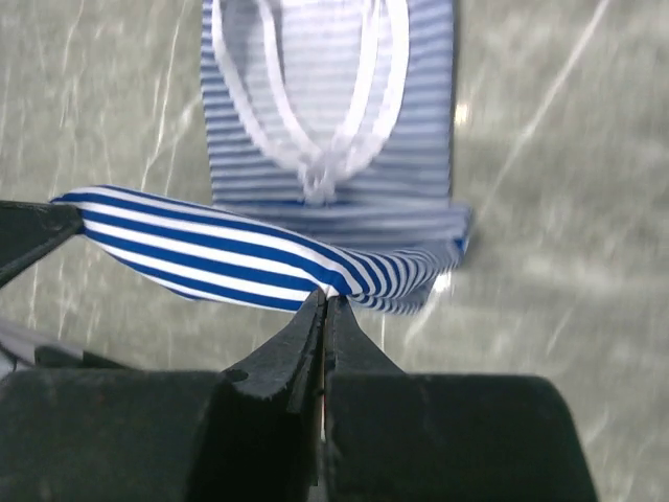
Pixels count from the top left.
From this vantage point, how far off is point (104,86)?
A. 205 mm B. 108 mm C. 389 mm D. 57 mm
C. 389 mm
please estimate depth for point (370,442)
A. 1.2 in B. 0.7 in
A. 1.2 in
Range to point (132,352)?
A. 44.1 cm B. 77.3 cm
A. 44.1 cm
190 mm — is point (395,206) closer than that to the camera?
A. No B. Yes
A. No
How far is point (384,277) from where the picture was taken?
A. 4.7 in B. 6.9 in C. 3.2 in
B. 6.9 in
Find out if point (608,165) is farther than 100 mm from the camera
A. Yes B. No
A. Yes
